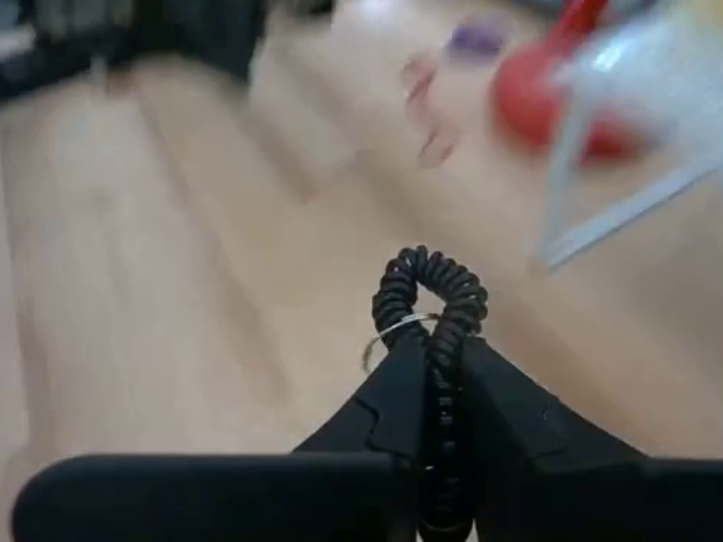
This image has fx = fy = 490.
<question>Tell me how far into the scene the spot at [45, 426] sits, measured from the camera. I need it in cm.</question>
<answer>29.1 cm</answer>
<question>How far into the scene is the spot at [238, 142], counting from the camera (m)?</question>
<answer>0.431 m</answer>
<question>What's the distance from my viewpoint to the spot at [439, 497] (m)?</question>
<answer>0.086 m</answer>
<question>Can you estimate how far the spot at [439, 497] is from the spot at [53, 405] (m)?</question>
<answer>0.291 m</answer>
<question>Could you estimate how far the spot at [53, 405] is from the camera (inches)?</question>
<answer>11.8 in</answer>
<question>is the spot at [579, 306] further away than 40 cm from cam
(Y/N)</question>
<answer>N</answer>
